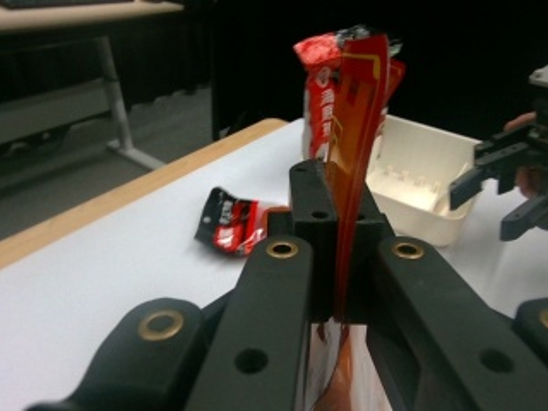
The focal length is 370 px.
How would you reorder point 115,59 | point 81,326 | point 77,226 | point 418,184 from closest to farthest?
1. point 81,326
2. point 77,226
3. point 418,184
4. point 115,59

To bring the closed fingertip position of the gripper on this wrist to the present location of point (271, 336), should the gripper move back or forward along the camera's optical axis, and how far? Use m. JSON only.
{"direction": "back", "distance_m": 0.052}

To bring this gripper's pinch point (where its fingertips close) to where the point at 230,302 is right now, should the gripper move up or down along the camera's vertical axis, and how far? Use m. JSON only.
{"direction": "down", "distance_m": 0.021}

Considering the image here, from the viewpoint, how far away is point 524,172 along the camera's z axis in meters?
0.342

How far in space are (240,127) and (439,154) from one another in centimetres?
129.4

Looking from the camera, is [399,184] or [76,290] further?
[399,184]

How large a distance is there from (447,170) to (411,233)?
130mm

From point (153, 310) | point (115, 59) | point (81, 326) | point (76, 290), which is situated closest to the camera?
point (153, 310)

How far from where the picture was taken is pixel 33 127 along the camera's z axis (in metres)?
1.630

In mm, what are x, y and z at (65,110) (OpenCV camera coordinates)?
(-914, -420, 1692)

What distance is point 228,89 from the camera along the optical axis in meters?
1.591

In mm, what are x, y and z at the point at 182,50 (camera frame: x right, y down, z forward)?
(-603, -1030, 2504)

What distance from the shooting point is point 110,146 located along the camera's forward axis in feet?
6.539

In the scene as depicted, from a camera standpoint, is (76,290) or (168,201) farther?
(168,201)

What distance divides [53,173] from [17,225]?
1.268 feet

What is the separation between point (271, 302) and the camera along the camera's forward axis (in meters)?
0.062

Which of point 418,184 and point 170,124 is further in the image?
point 170,124

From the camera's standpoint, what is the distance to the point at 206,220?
1.489 feet

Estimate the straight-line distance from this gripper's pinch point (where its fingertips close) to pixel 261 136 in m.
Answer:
0.631

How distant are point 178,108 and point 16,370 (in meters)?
2.340

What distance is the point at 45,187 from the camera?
172.9cm

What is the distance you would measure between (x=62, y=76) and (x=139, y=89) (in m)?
0.509

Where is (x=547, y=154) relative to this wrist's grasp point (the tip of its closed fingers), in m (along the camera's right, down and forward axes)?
(0.223, -0.039, 0.195)

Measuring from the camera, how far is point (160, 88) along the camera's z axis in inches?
98.64

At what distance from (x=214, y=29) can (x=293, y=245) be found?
154.2cm

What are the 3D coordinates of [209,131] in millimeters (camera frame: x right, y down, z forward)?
(-371, -437, 2207)

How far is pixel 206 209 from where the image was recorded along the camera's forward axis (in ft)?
1.532
